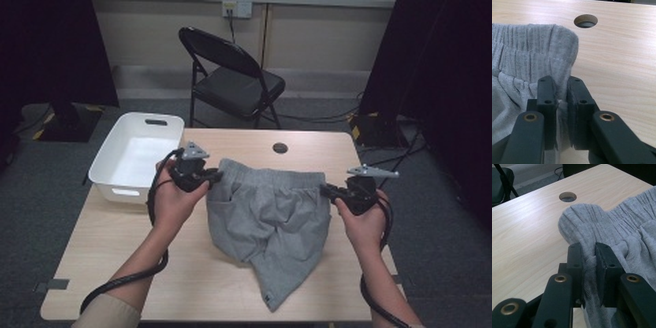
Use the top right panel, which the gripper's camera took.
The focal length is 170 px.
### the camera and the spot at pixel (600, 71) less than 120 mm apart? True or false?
false

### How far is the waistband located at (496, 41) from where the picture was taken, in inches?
The z-distance from the camera to the waistband located at (496, 41) is 6.2 in.

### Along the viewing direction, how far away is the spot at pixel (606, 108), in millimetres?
The distance from the camera to the spot at pixel (606, 108) is 248 mm.

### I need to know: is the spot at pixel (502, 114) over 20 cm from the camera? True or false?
false

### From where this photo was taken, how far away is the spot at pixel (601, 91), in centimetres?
The z-distance from the camera to the spot at pixel (601, 91) is 26.4 cm.

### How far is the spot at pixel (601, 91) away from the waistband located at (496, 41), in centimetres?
The distance of the spot at pixel (601, 91) from the waistband located at (496, 41) is about 16.6 cm.

